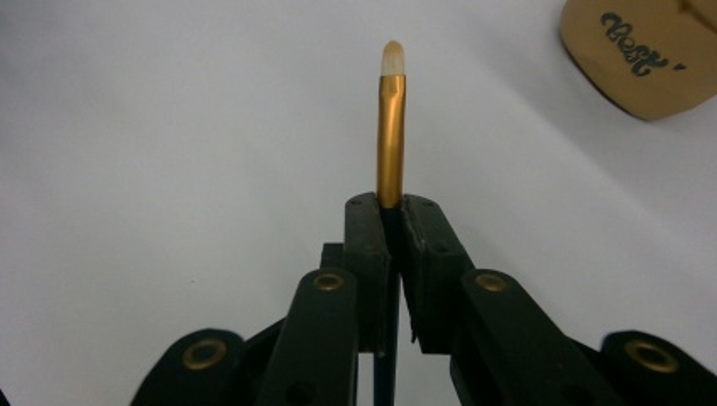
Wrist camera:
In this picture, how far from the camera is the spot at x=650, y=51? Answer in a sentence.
It's roughly 15.2cm from the lens.
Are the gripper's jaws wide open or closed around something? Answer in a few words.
Closed around something
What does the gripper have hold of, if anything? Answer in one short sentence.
It is holding a slim brush with a gold-coloured ferrule and pale bristles.
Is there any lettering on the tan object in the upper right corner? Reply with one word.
Yes
